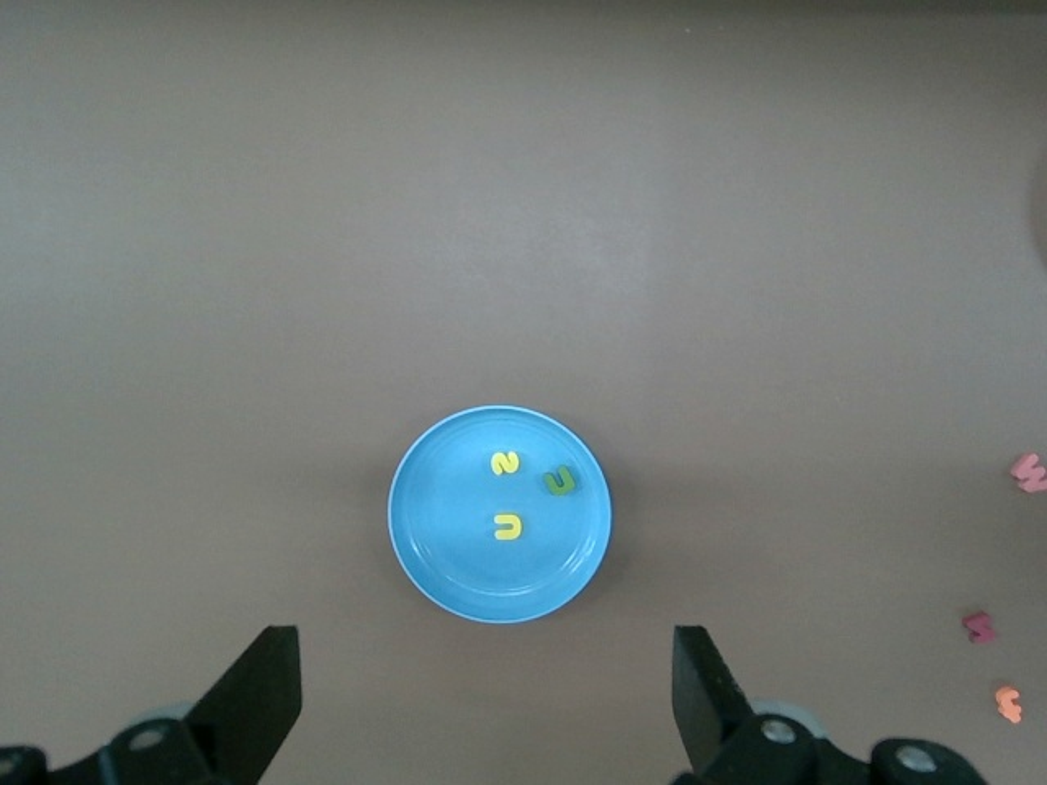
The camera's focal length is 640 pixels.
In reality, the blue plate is 20 cm wide.
